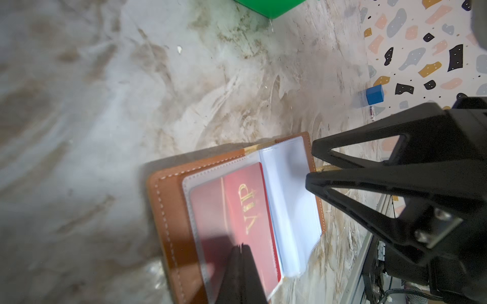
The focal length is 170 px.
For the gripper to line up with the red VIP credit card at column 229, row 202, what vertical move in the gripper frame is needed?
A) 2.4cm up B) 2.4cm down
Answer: A
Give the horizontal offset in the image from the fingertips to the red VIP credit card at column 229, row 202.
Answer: 0.7cm left
